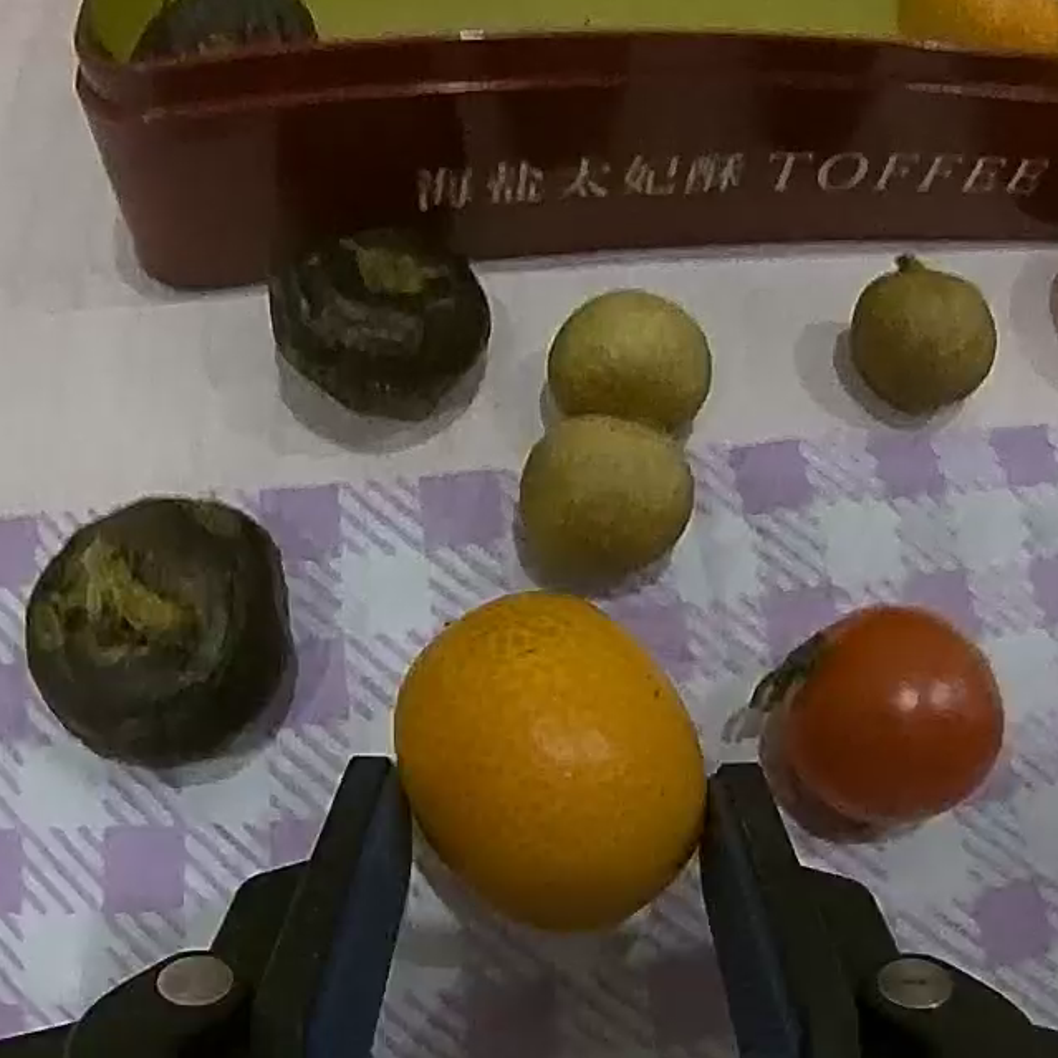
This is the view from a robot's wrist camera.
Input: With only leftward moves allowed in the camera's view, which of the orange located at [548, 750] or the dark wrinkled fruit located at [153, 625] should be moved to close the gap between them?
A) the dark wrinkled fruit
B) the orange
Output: B)
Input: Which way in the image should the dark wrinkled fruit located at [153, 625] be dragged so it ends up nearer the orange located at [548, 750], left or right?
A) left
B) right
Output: B)
